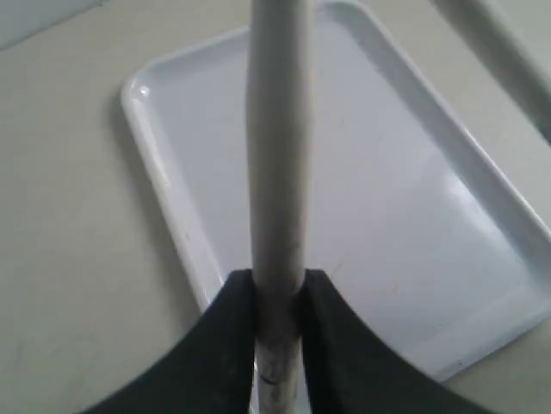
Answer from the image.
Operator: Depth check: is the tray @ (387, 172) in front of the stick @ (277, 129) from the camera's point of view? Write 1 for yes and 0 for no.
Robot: 0
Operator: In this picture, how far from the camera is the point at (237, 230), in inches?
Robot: 10.1 in
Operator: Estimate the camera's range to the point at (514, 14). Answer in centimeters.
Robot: 34.1 cm
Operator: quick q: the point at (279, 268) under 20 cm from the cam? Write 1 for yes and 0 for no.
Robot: 1
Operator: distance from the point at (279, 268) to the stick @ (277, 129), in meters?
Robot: 0.039 m
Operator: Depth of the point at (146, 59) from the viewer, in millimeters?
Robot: 323 mm
